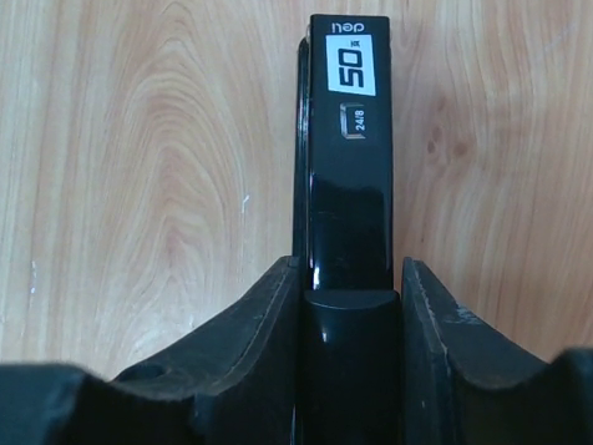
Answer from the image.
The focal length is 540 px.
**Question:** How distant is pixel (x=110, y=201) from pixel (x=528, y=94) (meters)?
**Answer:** 0.167 meters

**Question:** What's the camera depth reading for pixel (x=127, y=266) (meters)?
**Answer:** 0.215 meters

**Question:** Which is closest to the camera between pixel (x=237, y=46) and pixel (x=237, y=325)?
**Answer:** Pixel (x=237, y=325)

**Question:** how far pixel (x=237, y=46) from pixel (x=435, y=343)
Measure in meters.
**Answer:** 0.157 meters

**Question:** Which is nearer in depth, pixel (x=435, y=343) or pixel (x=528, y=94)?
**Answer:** Pixel (x=435, y=343)

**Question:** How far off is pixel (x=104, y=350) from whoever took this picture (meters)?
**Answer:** 0.217 meters

